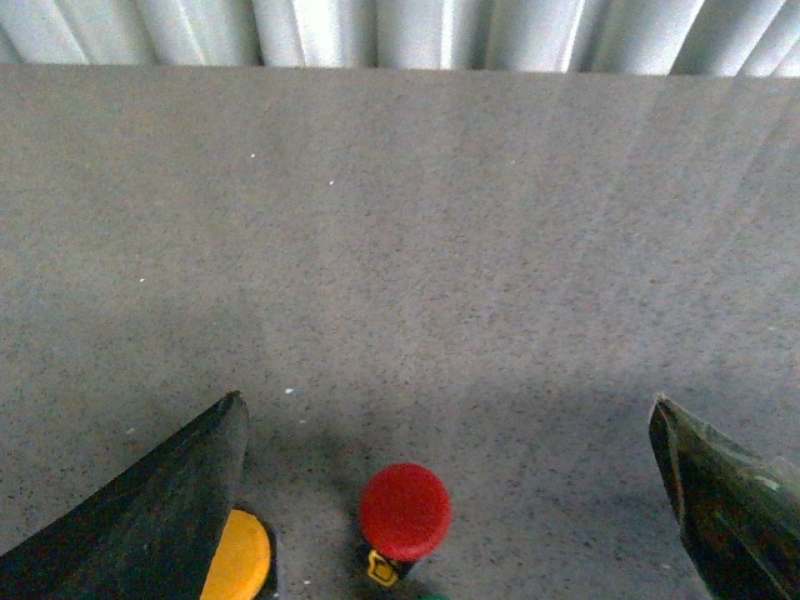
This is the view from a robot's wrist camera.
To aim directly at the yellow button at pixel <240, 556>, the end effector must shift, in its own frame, down.
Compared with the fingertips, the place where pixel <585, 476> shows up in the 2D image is lower.
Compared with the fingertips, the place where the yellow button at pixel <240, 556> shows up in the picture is lower.
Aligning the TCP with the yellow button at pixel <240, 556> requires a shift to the left.
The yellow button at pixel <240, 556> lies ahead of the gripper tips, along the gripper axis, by 1.6 in.
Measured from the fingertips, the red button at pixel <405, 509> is 4.5 in away.
